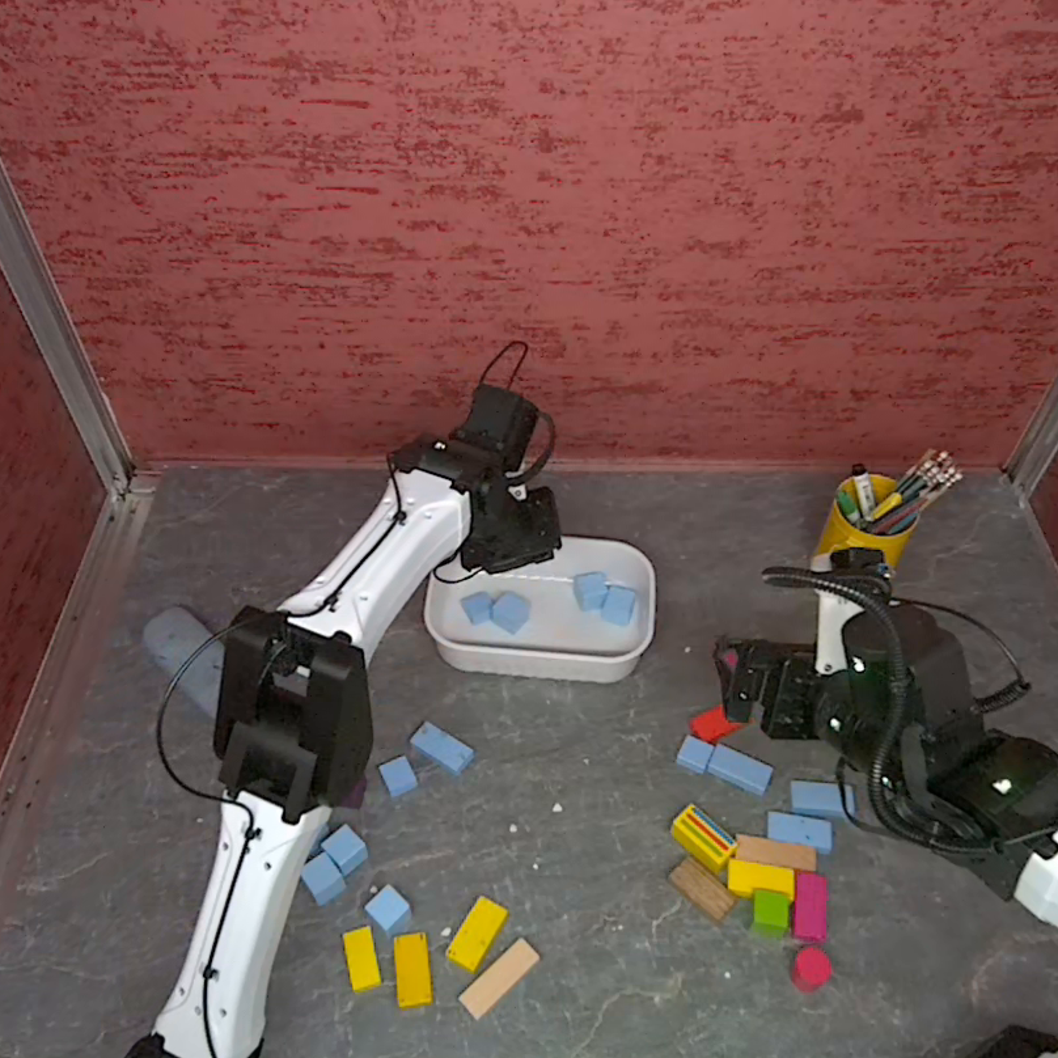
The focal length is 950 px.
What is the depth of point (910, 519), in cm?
102.7
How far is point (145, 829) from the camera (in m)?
0.924
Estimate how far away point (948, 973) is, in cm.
84.6
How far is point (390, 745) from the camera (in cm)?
98.2
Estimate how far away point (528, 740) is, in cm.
99.2
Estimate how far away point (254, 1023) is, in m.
0.677
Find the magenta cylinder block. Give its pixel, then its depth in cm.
(811, 969), 82.8 cm
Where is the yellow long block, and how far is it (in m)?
(475, 938), 0.850 m
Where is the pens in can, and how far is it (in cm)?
(893, 510), 101.6 cm
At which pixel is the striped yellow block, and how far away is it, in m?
(697, 833), 0.899 m
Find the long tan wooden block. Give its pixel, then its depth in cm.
(485, 990), 82.1 cm
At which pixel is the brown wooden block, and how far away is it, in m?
(689, 875), 0.886 m
